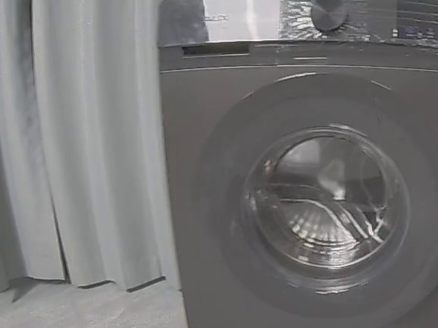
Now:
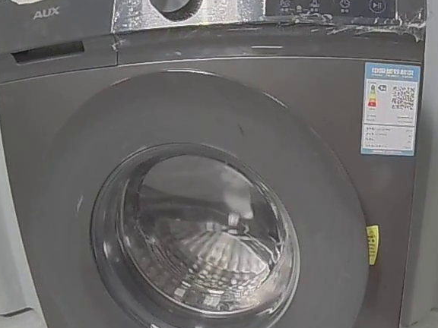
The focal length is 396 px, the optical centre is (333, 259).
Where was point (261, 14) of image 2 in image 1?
[393, 37]
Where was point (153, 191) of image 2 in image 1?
[286, 168]
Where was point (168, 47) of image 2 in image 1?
[320, 54]
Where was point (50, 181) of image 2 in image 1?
[214, 151]
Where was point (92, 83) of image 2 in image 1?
[254, 77]
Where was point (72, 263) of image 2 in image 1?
[222, 219]
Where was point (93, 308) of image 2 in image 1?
[235, 257]
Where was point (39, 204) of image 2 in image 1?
[201, 169]
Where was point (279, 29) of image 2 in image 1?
[405, 48]
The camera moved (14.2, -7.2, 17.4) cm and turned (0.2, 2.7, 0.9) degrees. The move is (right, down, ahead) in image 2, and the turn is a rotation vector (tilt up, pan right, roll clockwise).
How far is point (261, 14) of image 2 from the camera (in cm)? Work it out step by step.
Match in image 1: (393, 37)
Lens distortion: too large to triangulate
Estimated depth: about 39.7 cm
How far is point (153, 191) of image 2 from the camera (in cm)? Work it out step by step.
Match in image 1: (286, 168)
Lens distortion: too large to triangulate
Estimated depth: about 53.8 cm
